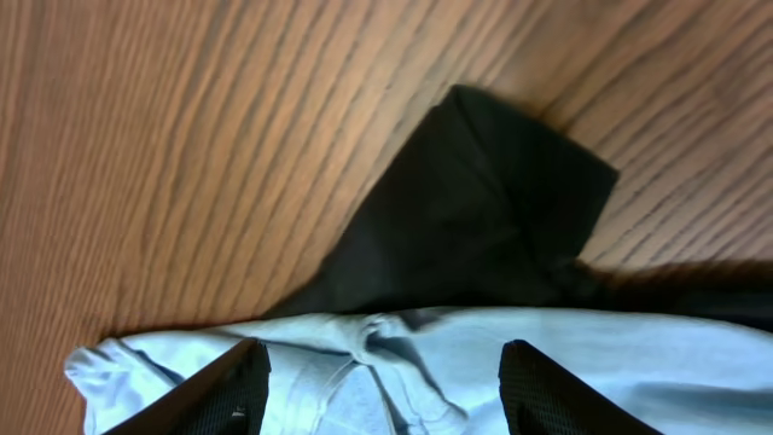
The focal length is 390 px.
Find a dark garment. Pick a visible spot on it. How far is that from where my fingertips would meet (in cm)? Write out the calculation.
Where the fingertips would meet: at (382, 359), depth ≈ 9.5 cm
Dark garment: at (484, 218), depth ≈ 15.8 cm
Ahead = object depth − fingertip depth = 15.8 − 9.5 = 6.3 cm
Right of the fingertips ≈ 4.1 cm
Down from the fingertips ≈ -3.4 cm
Straight-line distance = √(ahead² + right² + down²) = √(6.3² + 4.1² + (-3.4)²) = 8.2 cm
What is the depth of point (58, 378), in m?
0.274
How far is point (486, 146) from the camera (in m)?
0.149
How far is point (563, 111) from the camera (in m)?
0.139
